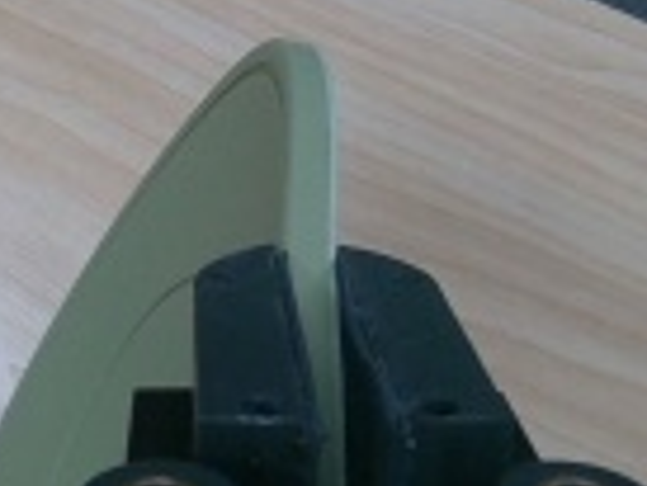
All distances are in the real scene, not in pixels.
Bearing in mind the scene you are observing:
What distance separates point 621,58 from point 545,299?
0.086 metres

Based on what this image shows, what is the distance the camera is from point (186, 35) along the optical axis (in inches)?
11.98

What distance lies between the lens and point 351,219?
10.89 inches

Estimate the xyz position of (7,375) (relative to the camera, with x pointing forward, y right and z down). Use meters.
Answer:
(0.246, -0.078, 0.033)

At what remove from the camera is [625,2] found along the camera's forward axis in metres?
1.138

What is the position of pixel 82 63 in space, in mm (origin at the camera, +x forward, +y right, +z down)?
(296, -71, -52)

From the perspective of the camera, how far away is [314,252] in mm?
119

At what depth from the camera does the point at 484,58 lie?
0.308 meters

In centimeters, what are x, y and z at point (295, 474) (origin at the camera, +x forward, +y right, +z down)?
(7.7, -0.2, 1.7)

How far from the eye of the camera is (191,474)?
0.074 meters

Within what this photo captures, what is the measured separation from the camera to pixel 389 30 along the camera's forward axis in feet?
1.021

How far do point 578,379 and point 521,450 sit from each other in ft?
0.605

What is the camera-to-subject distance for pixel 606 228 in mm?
281

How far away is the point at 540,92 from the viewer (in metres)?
0.303
